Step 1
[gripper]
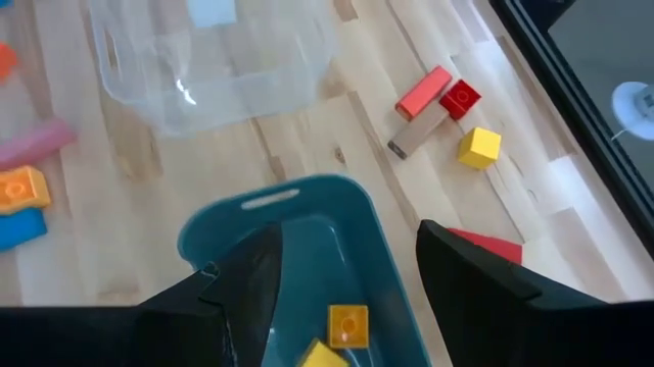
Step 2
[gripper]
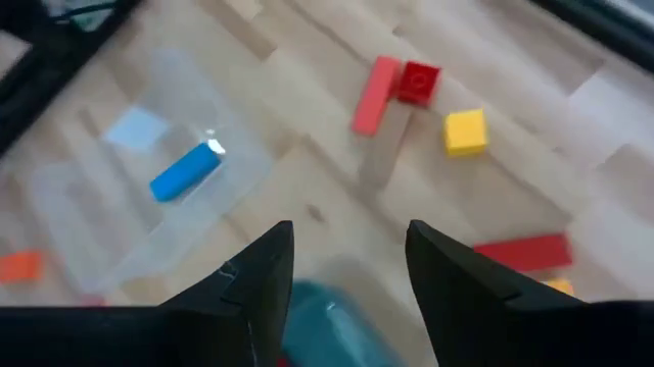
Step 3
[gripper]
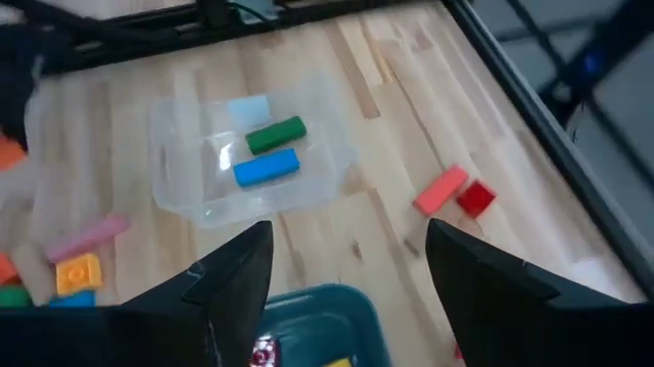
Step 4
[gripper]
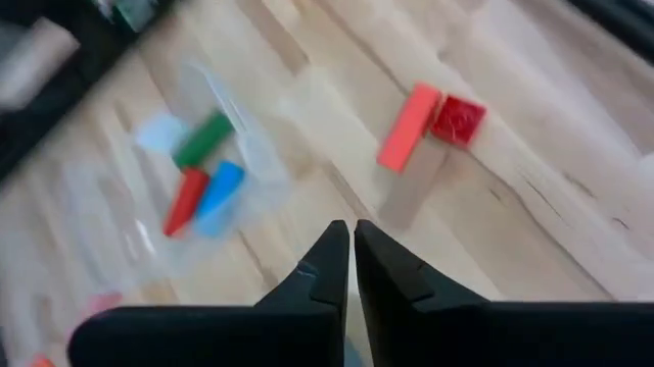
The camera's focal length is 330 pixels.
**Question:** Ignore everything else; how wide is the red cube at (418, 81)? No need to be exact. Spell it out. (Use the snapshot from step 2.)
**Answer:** three centimetres

